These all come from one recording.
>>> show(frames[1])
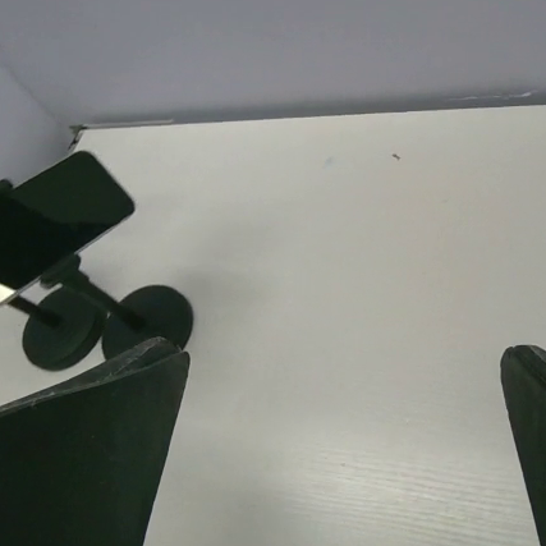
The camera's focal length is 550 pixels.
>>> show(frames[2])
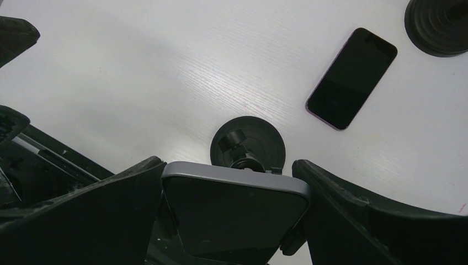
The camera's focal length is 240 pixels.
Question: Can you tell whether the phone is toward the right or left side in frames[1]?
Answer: left

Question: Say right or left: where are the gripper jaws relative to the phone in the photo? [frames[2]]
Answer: left

